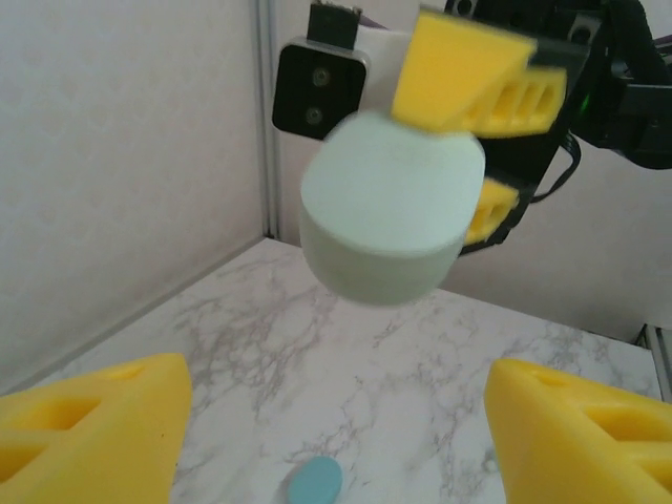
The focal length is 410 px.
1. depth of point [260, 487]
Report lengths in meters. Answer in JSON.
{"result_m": 0.404}
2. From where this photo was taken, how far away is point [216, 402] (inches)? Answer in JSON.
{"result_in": 19.4}
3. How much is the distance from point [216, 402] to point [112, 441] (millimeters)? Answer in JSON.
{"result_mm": 476}
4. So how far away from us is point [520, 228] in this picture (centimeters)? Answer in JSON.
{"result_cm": 68.7}
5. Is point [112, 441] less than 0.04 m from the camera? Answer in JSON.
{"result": false}
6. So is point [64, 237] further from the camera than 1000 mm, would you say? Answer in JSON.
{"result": false}
